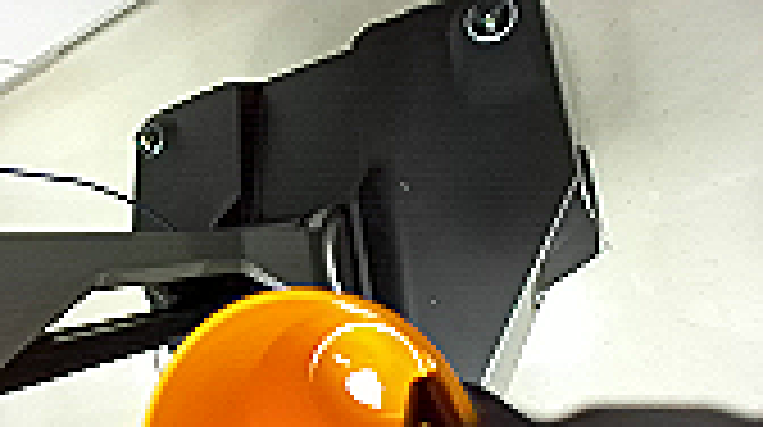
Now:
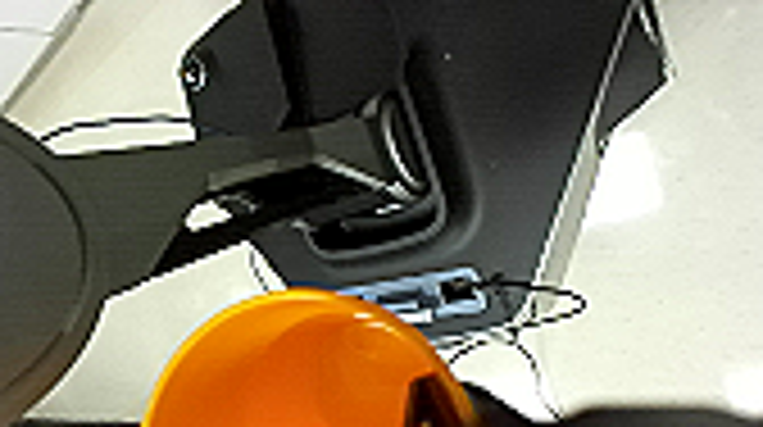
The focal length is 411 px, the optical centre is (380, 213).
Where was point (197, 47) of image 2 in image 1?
[163, 116]
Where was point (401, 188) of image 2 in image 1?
hidden
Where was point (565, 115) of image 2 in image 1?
[506, 268]
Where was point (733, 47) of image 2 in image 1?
[659, 230]
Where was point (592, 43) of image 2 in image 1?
[538, 205]
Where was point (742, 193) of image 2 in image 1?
[664, 369]
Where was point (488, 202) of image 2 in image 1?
hidden
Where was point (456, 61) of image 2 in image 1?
[412, 193]
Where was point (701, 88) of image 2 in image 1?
[631, 260]
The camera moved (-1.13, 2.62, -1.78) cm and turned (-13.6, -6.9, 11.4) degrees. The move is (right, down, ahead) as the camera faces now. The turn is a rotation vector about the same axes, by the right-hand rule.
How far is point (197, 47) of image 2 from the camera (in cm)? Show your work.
Same point in image 1: (163, 116)
Lens distortion: small
Without the rotation = (163, 116) rotated by (13.6, 6.9, -11.4) degrees = (185, 57)
Parallax in x = 185 - 197 = -12 px
Pixels from centre = 185 - 380 = -195 px
Depth = (focal length × move right - pixels from centre × move ahead) / parallax = (411 × (-1.13) - (-195) × (-1.78)) / (-12) = (-464.43 - 347.1) / (-12) = -811.53 / (-12) = 67.6 cm
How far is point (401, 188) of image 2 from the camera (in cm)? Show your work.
Same point in image 1: hidden, so can't triangulate
Depth by eye ≈ 42.3 cm
